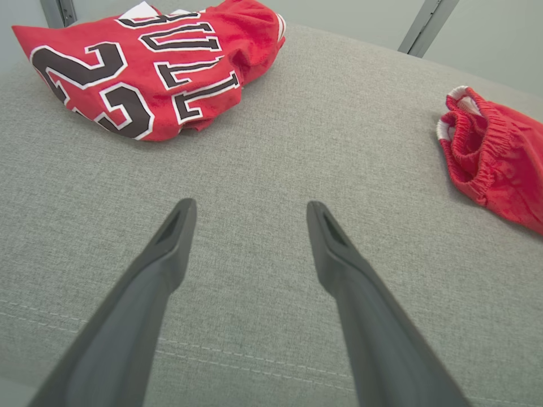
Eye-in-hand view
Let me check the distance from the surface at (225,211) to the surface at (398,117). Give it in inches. 8.6
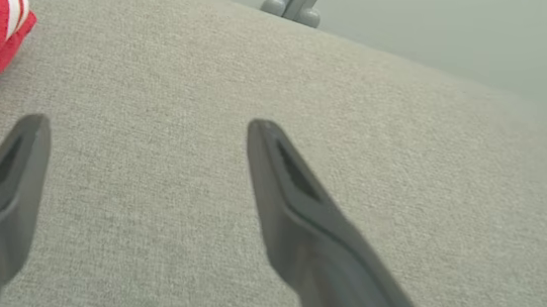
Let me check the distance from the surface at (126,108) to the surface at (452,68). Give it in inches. 33.9
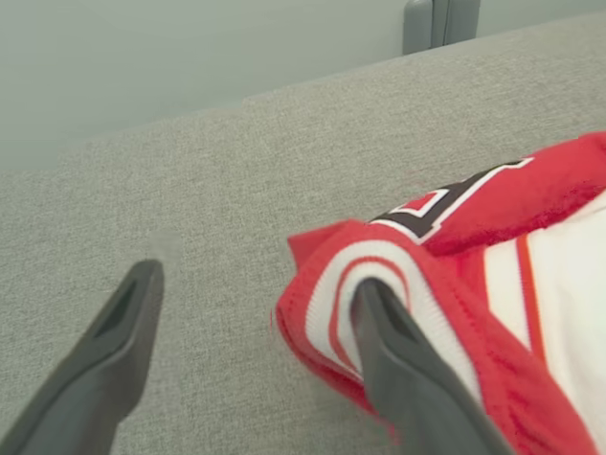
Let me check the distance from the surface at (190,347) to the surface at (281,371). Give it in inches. 1.8
